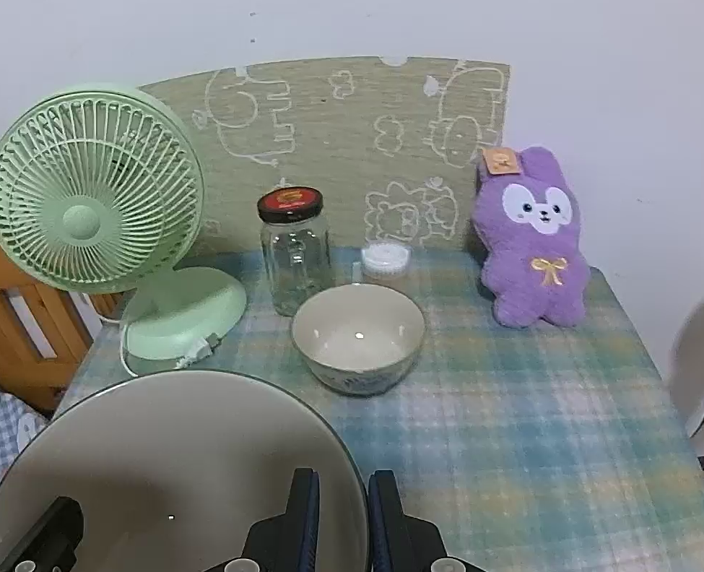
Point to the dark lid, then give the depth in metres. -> (292, 204), 0.465 metres
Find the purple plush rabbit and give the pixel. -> (533, 238)
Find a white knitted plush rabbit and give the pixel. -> I don't see the white knitted plush rabbit anywhere in the frame.
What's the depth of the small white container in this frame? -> 0.495 metres.
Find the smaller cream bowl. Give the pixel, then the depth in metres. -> (358, 337), 0.449 metres
